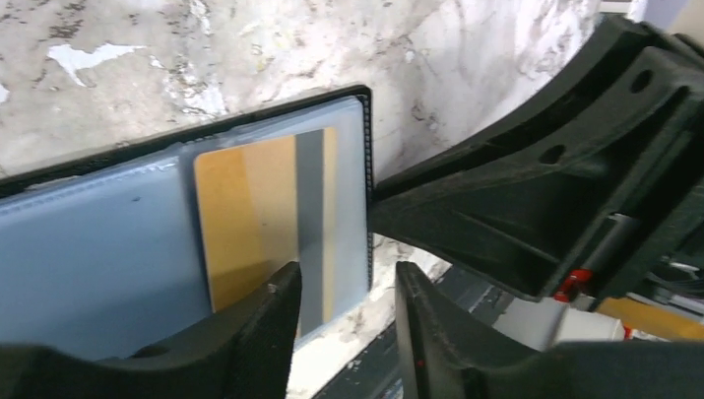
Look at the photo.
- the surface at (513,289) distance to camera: 177 millimetres
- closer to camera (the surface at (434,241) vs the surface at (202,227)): the surface at (202,227)
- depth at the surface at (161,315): 130 millimetres
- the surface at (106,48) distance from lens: 106 millimetres
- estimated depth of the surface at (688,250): 153 millimetres
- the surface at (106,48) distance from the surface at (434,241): 135 millimetres
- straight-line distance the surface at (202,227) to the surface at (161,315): 30 millimetres
